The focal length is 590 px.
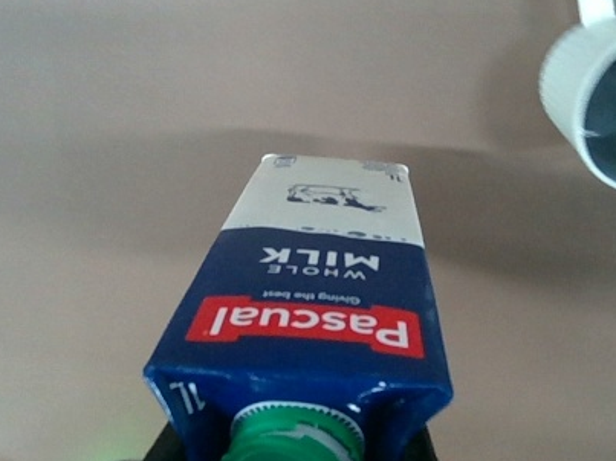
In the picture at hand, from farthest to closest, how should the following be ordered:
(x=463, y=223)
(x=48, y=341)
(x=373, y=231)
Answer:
(x=48, y=341) → (x=463, y=223) → (x=373, y=231)

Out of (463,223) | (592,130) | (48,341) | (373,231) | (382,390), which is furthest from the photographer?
(48,341)

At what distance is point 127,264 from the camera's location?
473mm

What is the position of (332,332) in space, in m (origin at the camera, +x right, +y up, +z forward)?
(0.006, -0.023, 0.134)

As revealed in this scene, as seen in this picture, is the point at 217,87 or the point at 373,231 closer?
the point at 373,231

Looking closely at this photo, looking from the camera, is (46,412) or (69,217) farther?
(46,412)

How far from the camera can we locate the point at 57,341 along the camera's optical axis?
0.52 metres

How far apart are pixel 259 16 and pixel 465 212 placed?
19.2 cm

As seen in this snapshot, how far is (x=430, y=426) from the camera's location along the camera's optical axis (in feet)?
1.62

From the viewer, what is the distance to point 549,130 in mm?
381

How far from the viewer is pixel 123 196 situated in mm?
448

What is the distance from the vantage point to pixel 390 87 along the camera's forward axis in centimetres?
38.6

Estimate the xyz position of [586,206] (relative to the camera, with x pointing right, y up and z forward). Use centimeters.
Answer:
(19.1, 1.6, 39.8)

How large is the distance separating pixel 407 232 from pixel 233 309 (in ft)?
0.22

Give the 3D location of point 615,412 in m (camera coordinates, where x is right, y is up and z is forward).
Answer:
(0.247, -0.147, 0.461)

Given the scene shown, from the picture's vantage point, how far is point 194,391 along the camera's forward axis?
12.6 centimetres

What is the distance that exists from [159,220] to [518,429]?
336 millimetres

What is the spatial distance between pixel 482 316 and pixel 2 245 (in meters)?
0.38

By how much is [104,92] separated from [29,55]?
0.183ft

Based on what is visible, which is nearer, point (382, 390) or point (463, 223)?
point (382, 390)

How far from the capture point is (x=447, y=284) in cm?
43.7

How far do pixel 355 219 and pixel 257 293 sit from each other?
0.06 m

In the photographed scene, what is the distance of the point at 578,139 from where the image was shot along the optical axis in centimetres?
28.6
